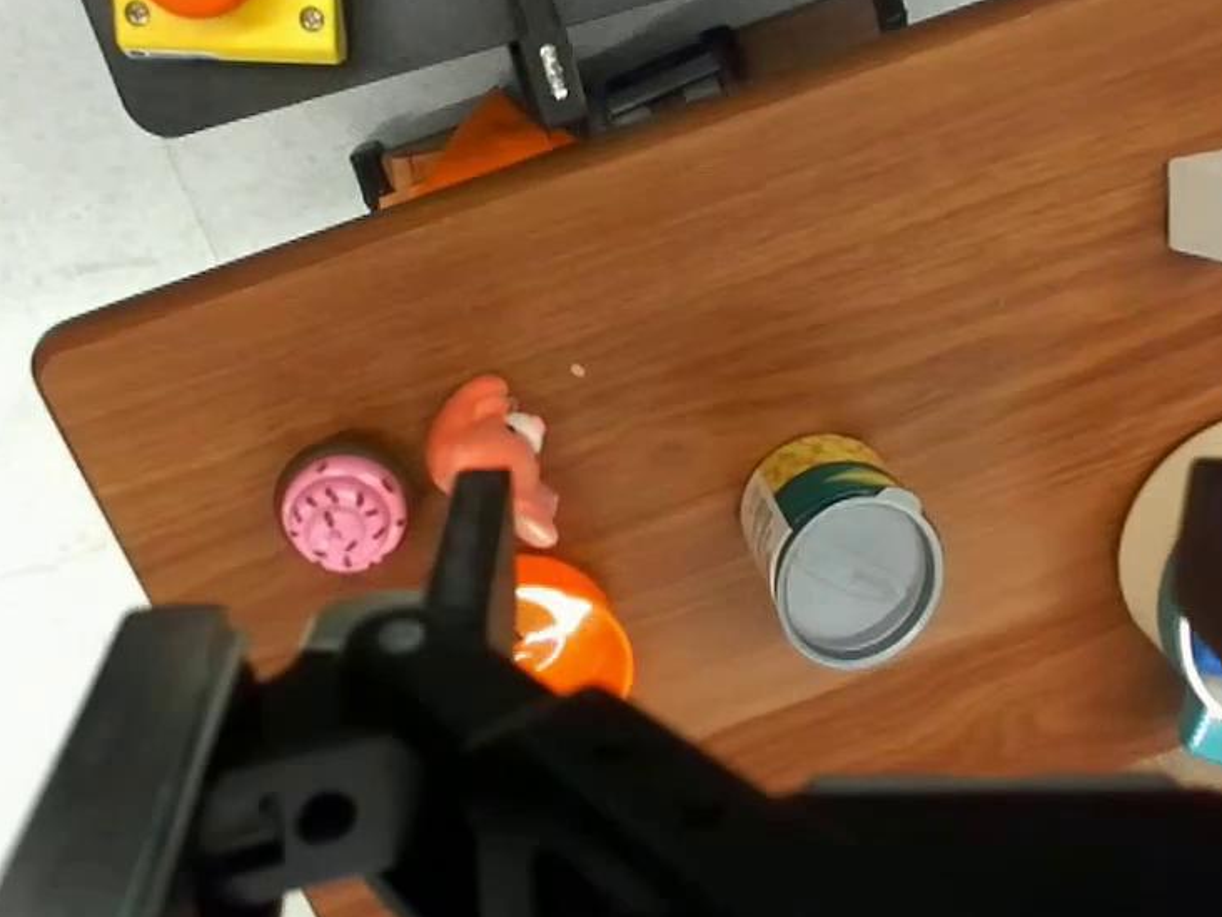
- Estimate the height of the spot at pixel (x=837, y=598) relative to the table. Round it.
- Relative to the table, the height of the spot at pixel (x=837, y=598) is 6 centimeters.
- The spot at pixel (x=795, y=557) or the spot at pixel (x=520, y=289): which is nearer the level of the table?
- Of the spot at pixel (x=795, y=557) and the spot at pixel (x=520, y=289), the spot at pixel (x=520, y=289) is lower.
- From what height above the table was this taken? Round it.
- The lens's height over the table is 45 centimeters.
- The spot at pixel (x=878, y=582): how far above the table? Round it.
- Relative to the table, the height of the spot at pixel (x=878, y=582) is 6 centimeters.
